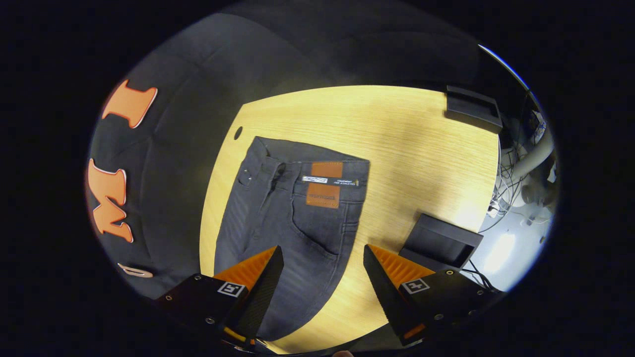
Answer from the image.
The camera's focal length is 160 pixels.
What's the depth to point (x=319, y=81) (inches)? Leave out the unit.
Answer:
23.0
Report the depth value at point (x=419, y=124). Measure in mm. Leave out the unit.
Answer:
145
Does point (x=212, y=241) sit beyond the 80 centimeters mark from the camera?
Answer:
no
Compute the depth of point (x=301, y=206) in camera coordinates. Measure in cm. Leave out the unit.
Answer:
20.9
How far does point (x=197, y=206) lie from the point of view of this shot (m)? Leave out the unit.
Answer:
0.547
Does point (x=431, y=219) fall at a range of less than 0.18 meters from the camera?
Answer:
yes
